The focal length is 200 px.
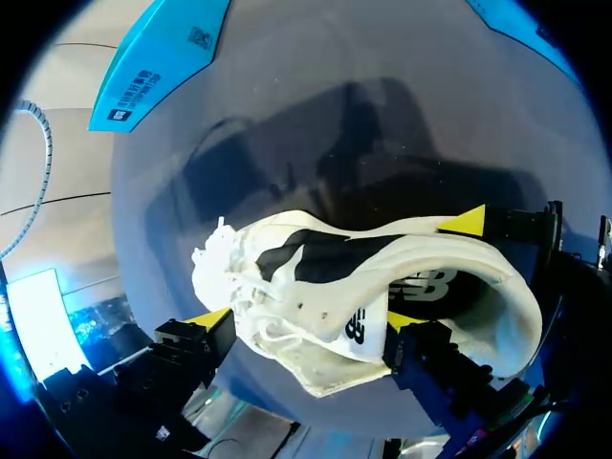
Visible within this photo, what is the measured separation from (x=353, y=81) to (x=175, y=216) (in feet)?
1.00

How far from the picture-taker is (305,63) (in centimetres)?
15.9

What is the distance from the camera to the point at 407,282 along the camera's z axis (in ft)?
0.42

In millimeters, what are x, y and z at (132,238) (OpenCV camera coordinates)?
(-439, 11, 378)

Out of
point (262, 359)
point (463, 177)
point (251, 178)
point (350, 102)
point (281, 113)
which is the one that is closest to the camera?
point (463, 177)

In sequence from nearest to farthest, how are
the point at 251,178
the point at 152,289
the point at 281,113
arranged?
the point at 281,113 < the point at 251,178 < the point at 152,289

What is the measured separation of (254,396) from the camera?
290 mm

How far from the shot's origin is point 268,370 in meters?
0.25

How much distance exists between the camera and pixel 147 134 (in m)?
0.29

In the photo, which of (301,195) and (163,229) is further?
(163,229)

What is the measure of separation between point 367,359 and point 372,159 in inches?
5.86

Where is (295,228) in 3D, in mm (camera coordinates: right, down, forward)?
(-7, -5, 162)

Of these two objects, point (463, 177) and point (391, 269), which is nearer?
point (391, 269)

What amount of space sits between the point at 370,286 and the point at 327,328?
0.03m

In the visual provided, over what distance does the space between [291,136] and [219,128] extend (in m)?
0.11

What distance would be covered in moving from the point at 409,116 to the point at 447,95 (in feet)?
0.16

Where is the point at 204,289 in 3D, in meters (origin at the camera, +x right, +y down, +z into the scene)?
(-0.099, 0.055, 0.178)

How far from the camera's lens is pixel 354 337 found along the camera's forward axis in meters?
0.09

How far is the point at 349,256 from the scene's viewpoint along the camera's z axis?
0.11m

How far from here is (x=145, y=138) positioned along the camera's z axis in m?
0.30

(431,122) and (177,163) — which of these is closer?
(431,122)

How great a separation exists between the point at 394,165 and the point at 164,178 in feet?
1.11

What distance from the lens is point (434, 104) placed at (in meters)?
0.12
